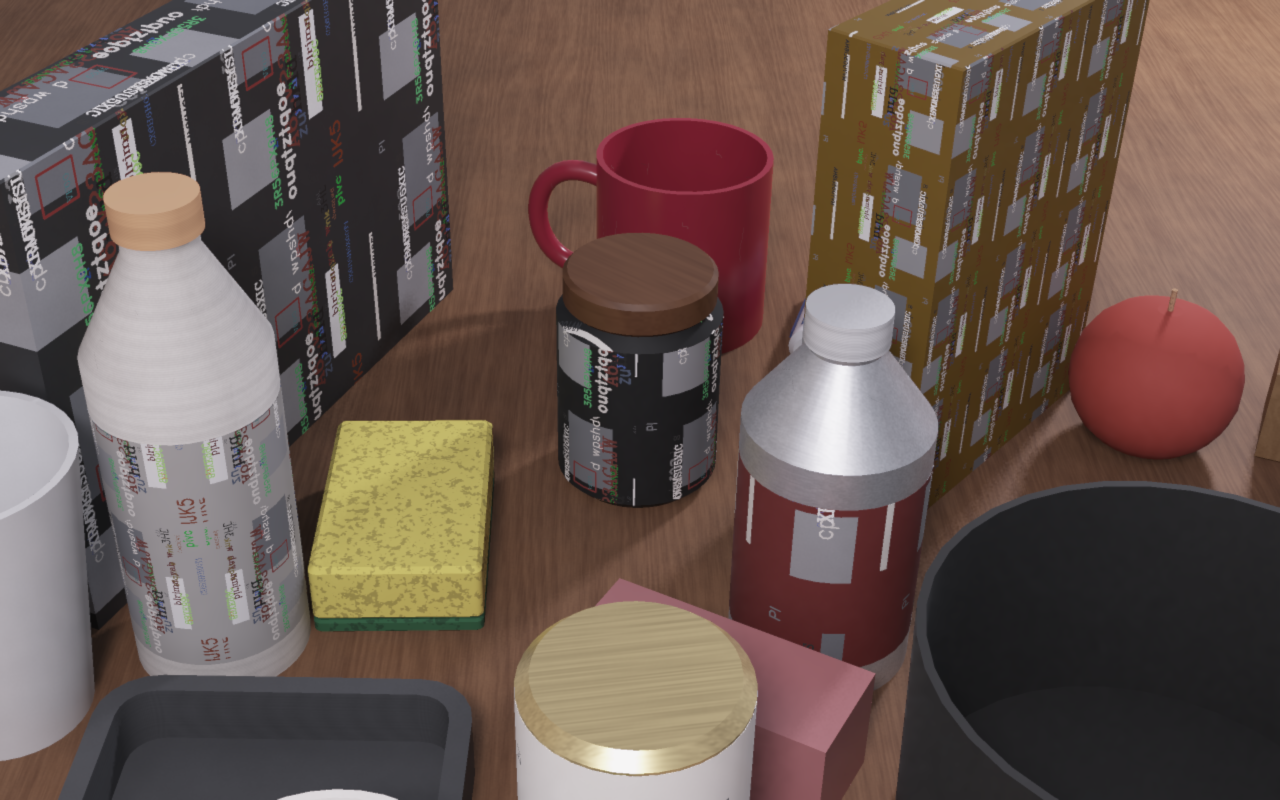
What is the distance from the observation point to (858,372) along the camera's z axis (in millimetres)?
551

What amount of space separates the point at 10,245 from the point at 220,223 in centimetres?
11.5

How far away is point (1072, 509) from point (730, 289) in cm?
26.3

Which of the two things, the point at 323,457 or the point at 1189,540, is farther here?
the point at 323,457

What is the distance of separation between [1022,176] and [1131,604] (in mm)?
174

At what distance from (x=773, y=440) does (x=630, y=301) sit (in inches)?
4.45

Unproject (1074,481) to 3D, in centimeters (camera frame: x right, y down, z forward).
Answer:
(19.2, 3.6, 72.3)

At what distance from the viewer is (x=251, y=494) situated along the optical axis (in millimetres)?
566

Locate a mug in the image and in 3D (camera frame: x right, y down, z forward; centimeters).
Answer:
(677, 214), at (1.7, -8.6, 75.7)

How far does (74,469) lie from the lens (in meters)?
0.541

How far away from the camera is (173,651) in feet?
1.948

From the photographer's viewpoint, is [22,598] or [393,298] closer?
[22,598]

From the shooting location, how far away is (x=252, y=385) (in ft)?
1.796

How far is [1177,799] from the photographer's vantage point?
56.4cm

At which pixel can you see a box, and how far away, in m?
(974, 194), 0.620 m

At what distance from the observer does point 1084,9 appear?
24.92 inches

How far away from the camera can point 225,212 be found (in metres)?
0.645

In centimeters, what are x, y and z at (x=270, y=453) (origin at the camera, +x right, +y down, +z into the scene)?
(-12.8, 1.9, 56.7)

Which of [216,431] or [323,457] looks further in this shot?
[323,457]
